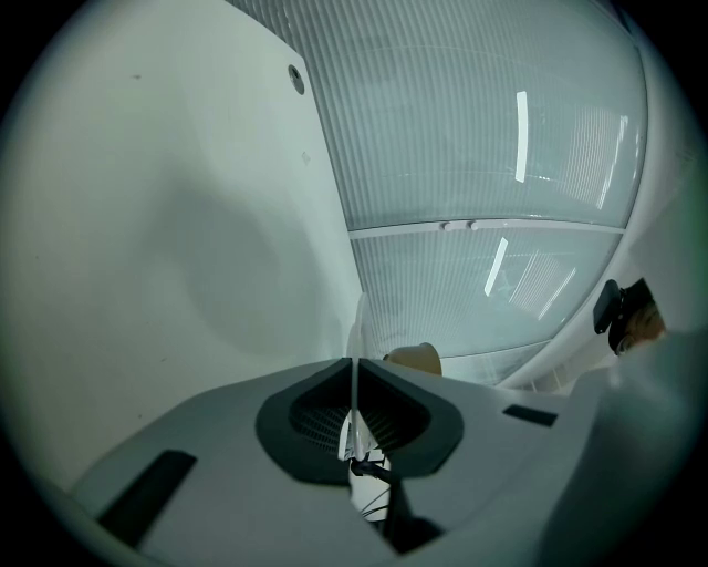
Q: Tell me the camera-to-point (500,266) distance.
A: 606 mm
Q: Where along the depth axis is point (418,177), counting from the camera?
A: 459 mm
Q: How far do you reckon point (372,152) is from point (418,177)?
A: 164 mm
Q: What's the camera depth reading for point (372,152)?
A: 427 mm
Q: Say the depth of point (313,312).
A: 277 mm
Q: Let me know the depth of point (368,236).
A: 591 mm
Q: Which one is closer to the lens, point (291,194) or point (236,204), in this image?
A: point (236,204)
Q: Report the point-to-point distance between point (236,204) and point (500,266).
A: 894 mm
